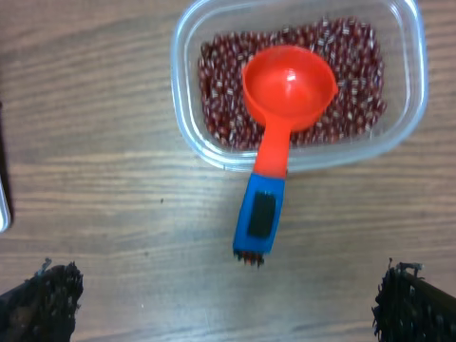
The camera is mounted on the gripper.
What is the length of the blue handle at its widest or tallest, whichever is longer?
~1.7in
Determine the physical width of the blue handle.
~0.9in
Can you tell me whether the blue handle or the scoop is closer to the camera?
the blue handle
